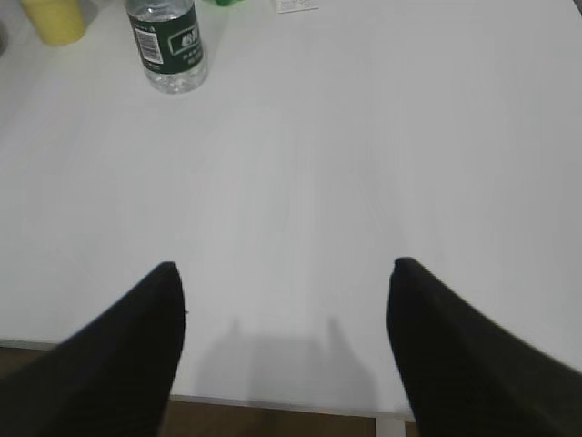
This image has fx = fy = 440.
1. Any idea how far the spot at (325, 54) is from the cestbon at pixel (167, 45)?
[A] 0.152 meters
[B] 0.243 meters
A
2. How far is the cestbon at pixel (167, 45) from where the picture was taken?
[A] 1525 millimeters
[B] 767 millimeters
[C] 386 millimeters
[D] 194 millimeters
C
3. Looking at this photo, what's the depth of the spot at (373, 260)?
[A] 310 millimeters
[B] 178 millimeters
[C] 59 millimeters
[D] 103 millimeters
A
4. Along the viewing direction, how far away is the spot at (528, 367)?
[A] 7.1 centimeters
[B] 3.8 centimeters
A
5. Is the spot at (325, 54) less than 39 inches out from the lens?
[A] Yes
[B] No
A
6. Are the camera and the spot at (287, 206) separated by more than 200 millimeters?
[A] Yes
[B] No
A
